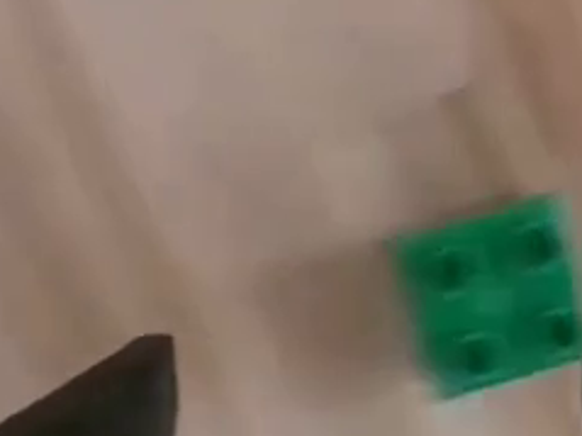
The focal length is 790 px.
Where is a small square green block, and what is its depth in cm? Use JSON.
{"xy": [485, 269], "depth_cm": 15.8}
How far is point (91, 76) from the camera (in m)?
0.166
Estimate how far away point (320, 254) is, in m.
0.169
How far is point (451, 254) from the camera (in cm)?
15.7
